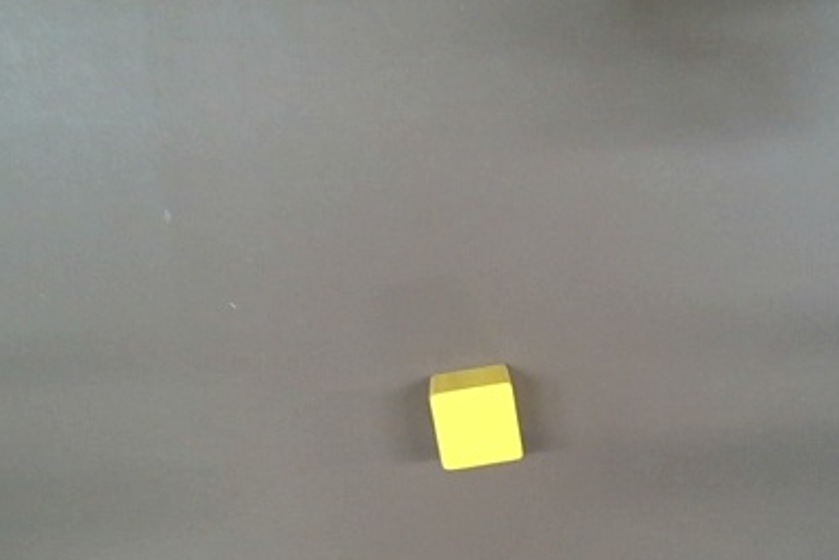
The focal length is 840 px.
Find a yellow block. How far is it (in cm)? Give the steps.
Pixel: (476, 420)
Edge pixels: (467, 370), (483, 466)
Apparent size = √((483 − 467)² + (466 − 370)²) = 97 px
Actual size ≈ 6.0 cm
Distance from the camera = focal length × actual size / apparent size = 840 × 6.0 / 97 = 52.0 cm
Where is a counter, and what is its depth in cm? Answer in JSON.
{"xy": [74, 174], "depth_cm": 51.3}
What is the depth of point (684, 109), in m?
0.50
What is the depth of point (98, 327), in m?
0.54
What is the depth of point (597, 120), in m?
0.51
